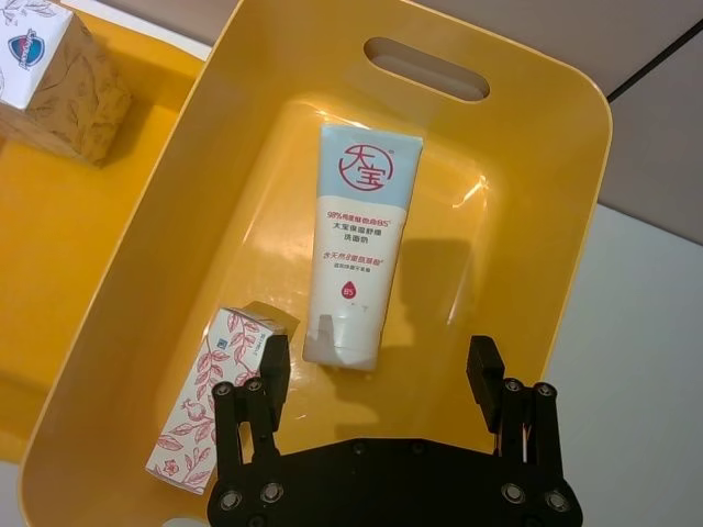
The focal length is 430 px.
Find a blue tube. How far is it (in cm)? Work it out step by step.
Location: (357, 243)
Opposite edges: (337, 365), (373, 131)
Size in pixels = √((373 - 337)² + (365 - 131)²) = 237 px
Actual size ≈ 14.2 cm
Distance from the camera = focal length × actual size / size in pixels = 430 × 14.2 / 237 = 25.8 cm
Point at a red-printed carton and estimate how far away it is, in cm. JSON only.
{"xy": [191, 423], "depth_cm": 23.0}
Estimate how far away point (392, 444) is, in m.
0.12
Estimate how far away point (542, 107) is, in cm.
24.7
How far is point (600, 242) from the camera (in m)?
0.33
